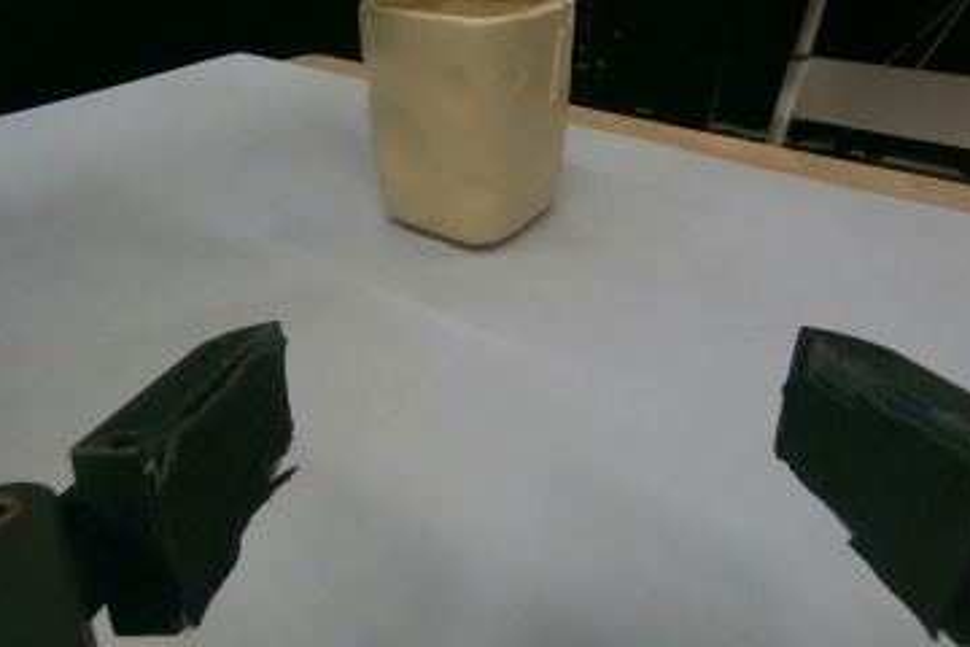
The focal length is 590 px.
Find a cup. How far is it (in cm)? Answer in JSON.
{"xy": [467, 57], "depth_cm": 24.2}
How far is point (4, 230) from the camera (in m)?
0.33
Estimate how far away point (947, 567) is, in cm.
6.5
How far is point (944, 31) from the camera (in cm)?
139.3
